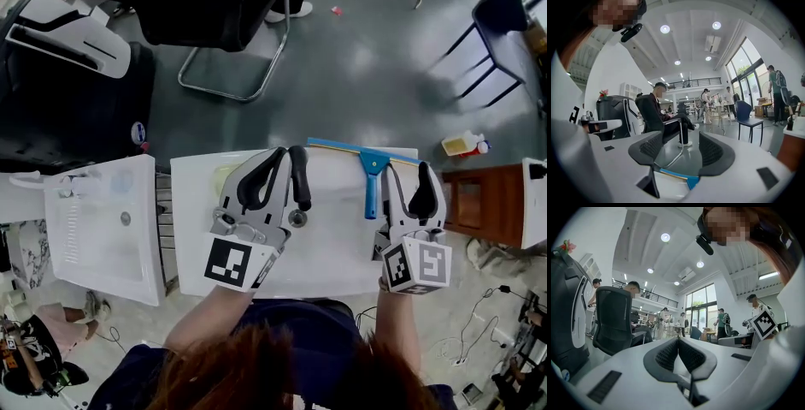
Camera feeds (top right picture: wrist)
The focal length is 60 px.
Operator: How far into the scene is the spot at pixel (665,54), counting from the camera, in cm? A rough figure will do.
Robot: 440 centimeters
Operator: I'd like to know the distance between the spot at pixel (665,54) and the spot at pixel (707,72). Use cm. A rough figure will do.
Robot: 466 centimeters
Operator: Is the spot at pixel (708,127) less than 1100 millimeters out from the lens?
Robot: No
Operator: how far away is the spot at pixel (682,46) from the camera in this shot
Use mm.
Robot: 3775 millimeters
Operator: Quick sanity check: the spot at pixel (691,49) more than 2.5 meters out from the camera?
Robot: Yes
